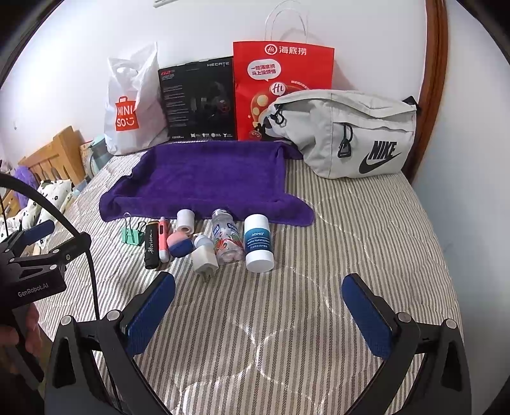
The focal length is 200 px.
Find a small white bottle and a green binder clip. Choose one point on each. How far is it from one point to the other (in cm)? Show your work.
Small white bottle: pixel (257, 247), depth ≈ 24.0 cm
Green binder clip: pixel (131, 237), depth ≈ 27.5 cm
Gap in the image plane ≈ 21.0 cm
Depth gap = 27.5 − 24.0 = 3.5 cm
Distance = √(gap in the image plane² + depth gap²) = √(21.0² + 3.5²) = 21.3 cm
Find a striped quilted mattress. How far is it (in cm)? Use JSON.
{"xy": [275, 342], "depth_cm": 18.7}
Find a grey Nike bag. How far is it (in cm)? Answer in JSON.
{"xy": [344, 133], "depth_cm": 31.0}
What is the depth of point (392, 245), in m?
0.27
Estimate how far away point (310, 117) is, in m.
0.34
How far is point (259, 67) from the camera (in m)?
0.34
